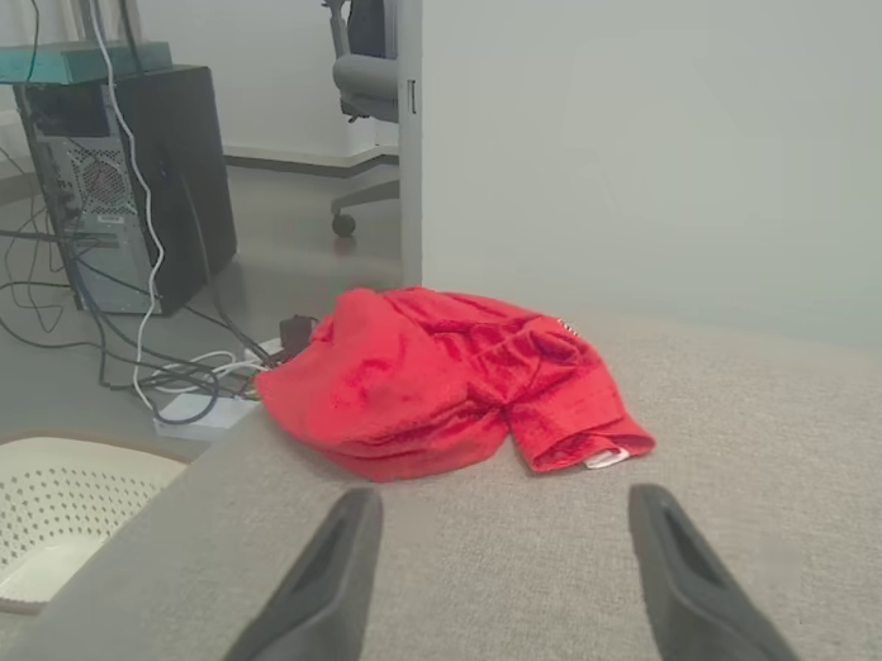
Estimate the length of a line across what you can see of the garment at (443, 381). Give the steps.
Real span ≈ 20.6 cm
Opposite edges: (258, 390), (610, 373)
Span in pixels = √((610 − 258)² + (390 − 373)²) = 352 px
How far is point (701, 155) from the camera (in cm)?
67.4
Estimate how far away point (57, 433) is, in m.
0.76
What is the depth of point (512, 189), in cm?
72.6
